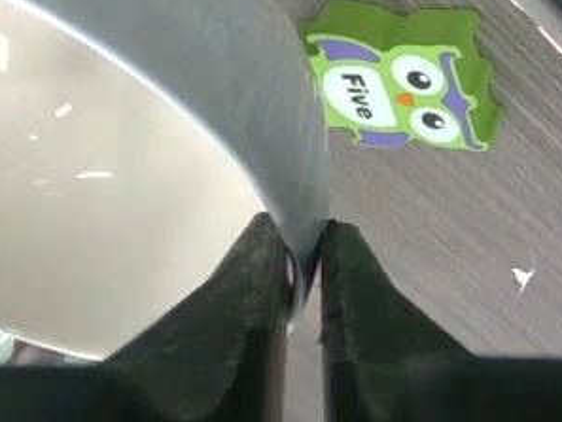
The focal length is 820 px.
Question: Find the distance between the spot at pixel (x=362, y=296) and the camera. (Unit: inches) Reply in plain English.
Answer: The spot at pixel (x=362, y=296) appears at a camera distance of 3.8 inches.

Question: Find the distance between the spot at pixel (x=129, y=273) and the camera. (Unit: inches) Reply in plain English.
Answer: The spot at pixel (x=129, y=273) appears at a camera distance of 7.7 inches.

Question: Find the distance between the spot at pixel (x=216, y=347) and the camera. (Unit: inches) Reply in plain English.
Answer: The spot at pixel (x=216, y=347) appears at a camera distance of 3.2 inches.

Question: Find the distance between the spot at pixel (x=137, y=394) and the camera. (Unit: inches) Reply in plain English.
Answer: The spot at pixel (x=137, y=394) appears at a camera distance of 1.6 inches.

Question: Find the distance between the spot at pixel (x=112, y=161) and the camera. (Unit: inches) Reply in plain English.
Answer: The spot at pixel (x=112, y=161) appears at a camera distance of 7.6 inches.

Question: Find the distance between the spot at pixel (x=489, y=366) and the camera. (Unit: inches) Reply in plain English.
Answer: The spot at pixel (x=489, y=366) appears at a camera distance of 1.4 inches.

